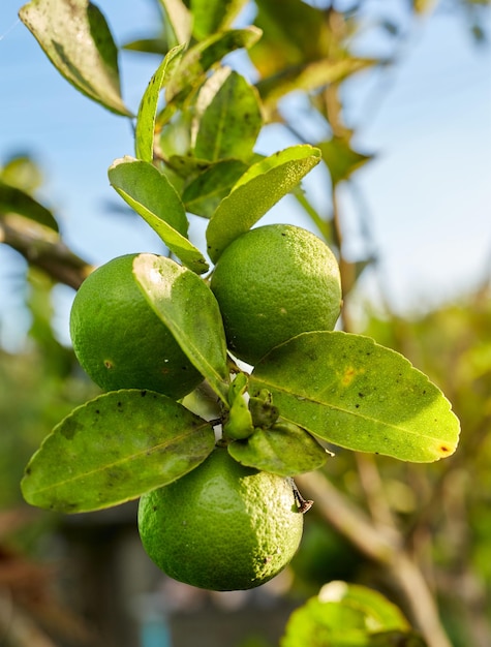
Question: Is the green lime fruit at pixel (221, 524) more than 0.031 m wide, edge to edge?
Answer: yes

Question: 0.02 m wide hole, the green leaf at pixel (359, 396) pass or not
Answer: no

Question: Depth reading at the green lime fruit at pixel (221, 524)?
Answer: Close to 0.305 m.

Question: Along the viewing direction, how far away is the green leaf at pixel (359, 396)?
Answer: Depth: 0.303 m.

